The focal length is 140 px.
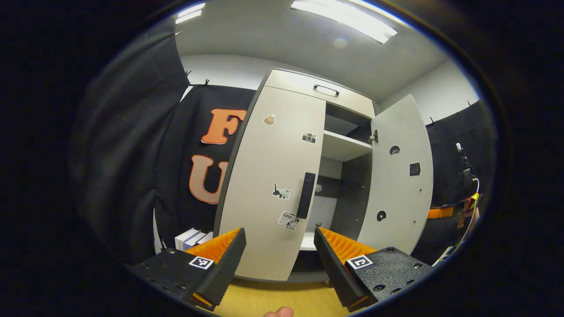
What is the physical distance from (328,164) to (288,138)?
39.4 centimetres

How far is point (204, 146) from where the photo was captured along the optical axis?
0.823 m

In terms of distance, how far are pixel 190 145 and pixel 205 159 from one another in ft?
0.541

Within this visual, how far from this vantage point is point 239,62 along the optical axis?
1626 millimetres

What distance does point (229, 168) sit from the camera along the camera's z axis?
0.397 metres

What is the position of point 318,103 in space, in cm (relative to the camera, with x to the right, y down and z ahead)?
(14.7, -25.7, 50.0)

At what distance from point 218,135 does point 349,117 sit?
78.1 cm

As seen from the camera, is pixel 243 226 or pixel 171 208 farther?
pixel 171 208

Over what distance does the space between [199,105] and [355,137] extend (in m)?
1.094

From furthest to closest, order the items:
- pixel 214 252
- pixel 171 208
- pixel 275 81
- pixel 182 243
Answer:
pixel 171 208 → pixel 275 81 → pixel 182 243 → pixel 214 252

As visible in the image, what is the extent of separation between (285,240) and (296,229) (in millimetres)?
54

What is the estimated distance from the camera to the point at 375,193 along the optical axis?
0.417m

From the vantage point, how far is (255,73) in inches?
63.17

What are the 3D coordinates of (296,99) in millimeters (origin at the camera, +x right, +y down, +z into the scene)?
(58, -266, 493)

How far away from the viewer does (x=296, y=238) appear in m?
0.380

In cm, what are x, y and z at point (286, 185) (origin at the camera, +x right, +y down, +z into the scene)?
(1.5, 8.3, 40.8)

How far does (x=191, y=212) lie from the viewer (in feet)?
2.440

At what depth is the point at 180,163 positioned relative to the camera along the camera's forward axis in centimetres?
76.6

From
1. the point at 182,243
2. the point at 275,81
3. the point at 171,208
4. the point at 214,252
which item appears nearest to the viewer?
the point at 214,252

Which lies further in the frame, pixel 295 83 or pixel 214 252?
pixel 295 83

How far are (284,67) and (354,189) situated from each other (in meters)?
2.195

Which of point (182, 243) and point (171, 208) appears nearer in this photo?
point (182, 243)

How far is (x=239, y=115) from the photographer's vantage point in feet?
2.984
